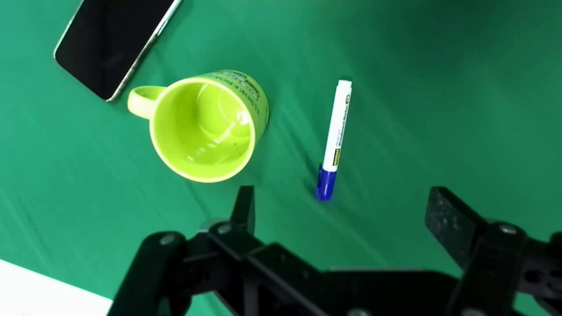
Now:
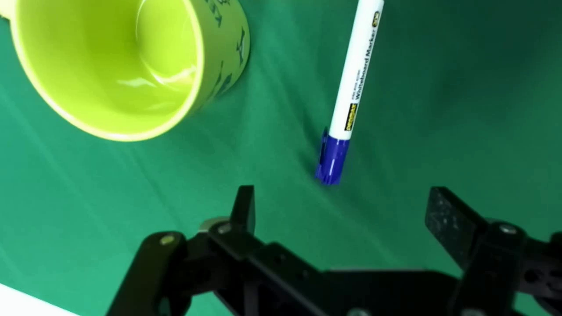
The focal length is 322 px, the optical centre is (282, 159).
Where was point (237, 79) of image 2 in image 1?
[261, 134]
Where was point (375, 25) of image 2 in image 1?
[347, 102]
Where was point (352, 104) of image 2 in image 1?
[336, 149]
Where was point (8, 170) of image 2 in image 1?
[98, 200]
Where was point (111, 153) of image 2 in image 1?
[174, 186]
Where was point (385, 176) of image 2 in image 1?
[362, 194]
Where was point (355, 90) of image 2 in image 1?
[338, 140]
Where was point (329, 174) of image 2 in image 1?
[324, 194]
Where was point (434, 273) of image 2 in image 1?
on the gripper
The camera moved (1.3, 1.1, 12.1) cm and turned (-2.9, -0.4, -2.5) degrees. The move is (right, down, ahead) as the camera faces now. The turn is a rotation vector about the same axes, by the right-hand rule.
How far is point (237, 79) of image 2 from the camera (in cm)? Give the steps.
Match in image 1: (261, 134)
Lens distortion: small
With the camera's turn undone = (261, 134) rotated by (2.9, 0.4, 2.5) degrees = (265, 117)
Shift in y = 117 − 79 = 38 px
Pixels from centre = 117 − 159 = -42 px
Depth = (focal length × move down − pixels from centre × move ahead) / shift = (322 × 1.1 − (-42) × 12.1) / 38 = (354.2 − (-508.2)) / 38 = 862.4 / 38 = 22.7 cm
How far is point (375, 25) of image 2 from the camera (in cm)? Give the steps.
Match in image 1: (347, 102)
Lens distortion: small
With the camera's turn undone = (347, 102) rotated by (2.9, 0.4, 2.5) degrees = (353, 88)
Shift in y = 88 − 25 = 63 px
Pixels from centre = 88 − 159 = -71 px
Depth = (focal length × move down − pixels from centre × move ahead) / shift = (322 × 1.1 − (-71) × 12.1) / 63 = (354.2 − (-859.1)) / 63 = 1213.3 / 63 = 19.3 cm
